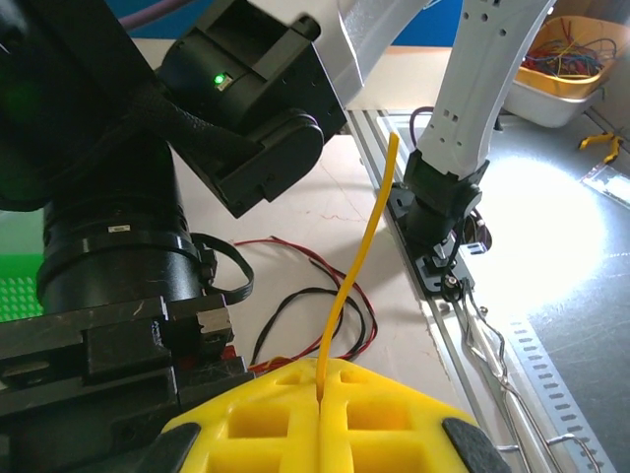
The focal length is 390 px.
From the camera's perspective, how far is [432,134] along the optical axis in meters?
0.414

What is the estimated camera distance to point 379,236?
53.9 centimetres

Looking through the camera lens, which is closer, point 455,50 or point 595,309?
point 455,50

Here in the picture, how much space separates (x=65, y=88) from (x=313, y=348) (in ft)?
1.162

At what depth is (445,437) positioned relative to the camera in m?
0.060

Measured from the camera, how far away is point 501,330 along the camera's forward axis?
46.1 cm

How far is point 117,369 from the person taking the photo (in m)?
0.094

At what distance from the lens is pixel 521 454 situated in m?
0.372

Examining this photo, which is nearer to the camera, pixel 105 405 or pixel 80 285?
pixel 105 405

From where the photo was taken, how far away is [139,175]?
0.155m

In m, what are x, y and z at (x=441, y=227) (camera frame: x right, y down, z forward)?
(0.158, -0.011, 0.485)

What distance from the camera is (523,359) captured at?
1.441ft

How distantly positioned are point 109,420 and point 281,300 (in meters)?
0.364

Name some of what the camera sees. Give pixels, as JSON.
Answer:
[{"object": "yellow wire", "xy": [352, 275]}]

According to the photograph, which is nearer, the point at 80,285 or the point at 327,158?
the point at 80,285

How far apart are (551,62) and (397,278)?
2.225 ft

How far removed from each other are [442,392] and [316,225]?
0.261 meters

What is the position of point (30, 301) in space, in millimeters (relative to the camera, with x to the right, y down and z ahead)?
(-272, 62, 364)
